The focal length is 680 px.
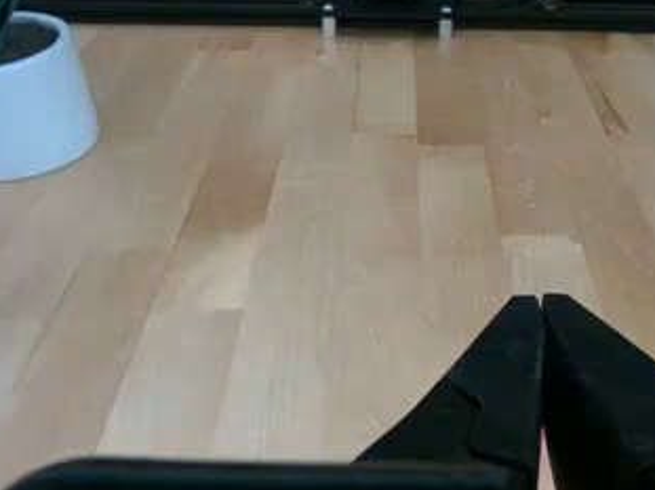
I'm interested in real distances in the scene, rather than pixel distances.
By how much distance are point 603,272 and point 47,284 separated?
0.299 metres

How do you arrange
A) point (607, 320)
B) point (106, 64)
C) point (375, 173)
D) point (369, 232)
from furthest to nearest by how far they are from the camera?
point (106, 64), point (375, 173), point (369, 232), point (607, 320)

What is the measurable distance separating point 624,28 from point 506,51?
0.430 feet

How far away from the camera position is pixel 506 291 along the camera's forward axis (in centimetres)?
36.1

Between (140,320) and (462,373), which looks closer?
(462,373)

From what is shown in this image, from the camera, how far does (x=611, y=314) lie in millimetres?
341

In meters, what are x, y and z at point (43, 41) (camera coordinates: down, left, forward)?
(-0.131, 0.178, 0.469)

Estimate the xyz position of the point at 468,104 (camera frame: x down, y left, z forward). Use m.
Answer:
(-0.110, -0.110, 0.517)

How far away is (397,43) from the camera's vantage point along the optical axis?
0.607 metres

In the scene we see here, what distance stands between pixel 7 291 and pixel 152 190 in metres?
0.102

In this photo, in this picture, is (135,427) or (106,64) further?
(106,64)

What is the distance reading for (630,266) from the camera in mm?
368

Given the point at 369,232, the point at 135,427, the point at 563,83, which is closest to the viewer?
the point at 135,427

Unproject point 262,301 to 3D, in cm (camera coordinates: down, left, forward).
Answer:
(2.9, 3.2, 36.9)

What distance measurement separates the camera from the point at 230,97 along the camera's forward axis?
0.540m

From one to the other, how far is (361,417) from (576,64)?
40.3 cm

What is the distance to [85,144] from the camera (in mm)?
486

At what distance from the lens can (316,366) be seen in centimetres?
33.3

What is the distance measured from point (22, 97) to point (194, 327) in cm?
18.8

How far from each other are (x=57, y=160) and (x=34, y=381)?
17.8 centimetres

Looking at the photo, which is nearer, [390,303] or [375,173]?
[390,303]

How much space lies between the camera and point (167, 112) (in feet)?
1.728

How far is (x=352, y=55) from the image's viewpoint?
1.936 ft
